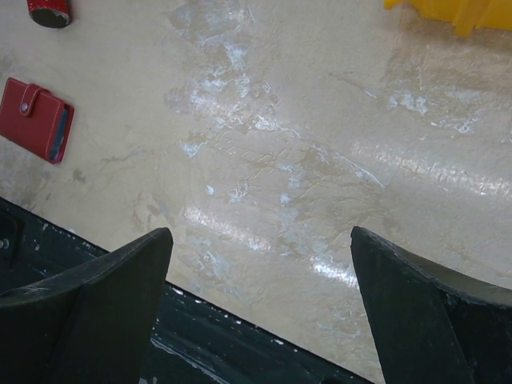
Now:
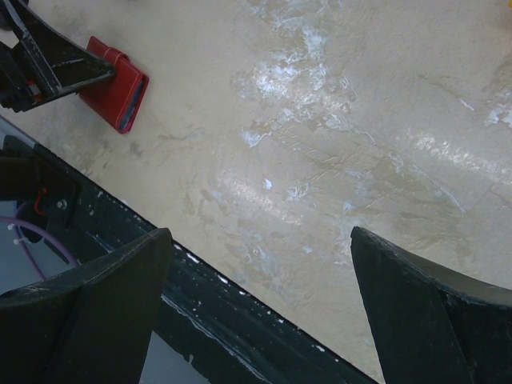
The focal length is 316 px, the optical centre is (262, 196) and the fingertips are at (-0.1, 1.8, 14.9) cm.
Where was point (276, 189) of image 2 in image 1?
[218, 193]
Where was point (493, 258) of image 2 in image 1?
[414, 225]
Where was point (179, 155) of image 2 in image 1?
[123, 175]
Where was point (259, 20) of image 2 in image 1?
[185, 41]
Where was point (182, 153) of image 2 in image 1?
[125, 172]
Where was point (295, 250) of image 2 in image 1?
[243, 249]
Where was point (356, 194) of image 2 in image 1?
[290, 186]
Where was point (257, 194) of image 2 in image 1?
[201, 201]
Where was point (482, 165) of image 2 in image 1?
[391, 144]
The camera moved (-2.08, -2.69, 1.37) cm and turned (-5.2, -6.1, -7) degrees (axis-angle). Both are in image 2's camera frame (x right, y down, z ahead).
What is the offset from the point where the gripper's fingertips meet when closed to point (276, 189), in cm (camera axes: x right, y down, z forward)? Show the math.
Match in image 1: (218, 193)
Lens distortion: small
Corrected for the turn = (218, 193) rotated by (5.2, 6.1, 7) degrees = (254, 161)
Shift in y = 161 − 189 = -28 px
Pixels from centre = 161 − 196 = -35 px
Depth = (focal length × move down − pixels from centre × move ahead) / shift = (316 × (-2.69) − (-35) × 1.37) / (-28) = (-850.04 − (-47.95)) / (-28) = -802.09 / (-28) = 28.6 cm
Right of the camera = (x − centre x) × depth / focal length = (276 − 262) × 28.6 / 316 = 1.3 cm
Down from the camera = (y − centre y) × depth / focal length = (189 − 196) × 28.6 / 316 = -0.6 cm
From the fingertips = (right, down, depth) − fingertips = (1.3, -0.6, 28.6) − (-0.1, 1.8, 14.9) = (1.4, -2.4, 13.7) cm
Is that point where the fingertips would close? no
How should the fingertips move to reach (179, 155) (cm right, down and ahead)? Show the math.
Match in image 1: (123, 175)
Lens distortion: small
Corrected for the turn = (123, 175) rotated by (5.2, 6.1, 7) degrees = (165, 133)
Shift in y = 133 − 155 = -22 px
Pixels from centre = 133 − 196 = -63 px
Depth = (focal length × move down − pixels from centre × move ahead) / shift = (316 × (-2.69) − (-63) × 1.37) / (-22) = (-850.04 − (-86.31)) / (-22) = -763.73 / (-22) = 34.7 cm
Right of the camera = (x − centre x) × depth / focal length = (179 − 262) × 34.7 / 316 = -9.1 cm
Down from the camera = (y − centre y) × depth / focal length = (155 − 196) × 34.7 / 316 = -4.5 cm
From the fingertips = (right, down, depth) − fingertips = (-9.1, -4.5, 34.7) − (-0.1, 1.8, 14.9) = (-9.0, -6.3, 19.8) cm
Is that point where the fingertips would close? no
